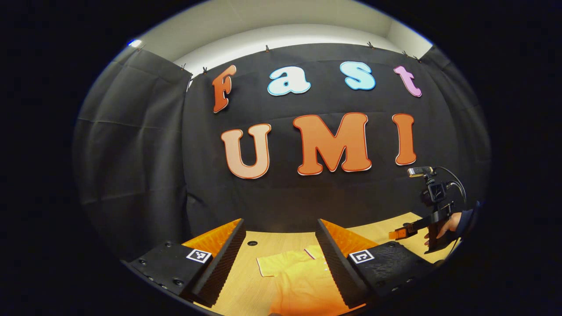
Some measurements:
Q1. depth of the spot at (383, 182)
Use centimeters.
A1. 57.0cm.

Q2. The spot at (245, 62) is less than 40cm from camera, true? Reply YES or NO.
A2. NO

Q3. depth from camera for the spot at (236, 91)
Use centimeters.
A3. 77.5cm, roughly.

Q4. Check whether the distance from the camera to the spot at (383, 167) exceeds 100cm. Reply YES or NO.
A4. NO

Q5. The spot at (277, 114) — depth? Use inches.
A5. It's about 27.7in away.

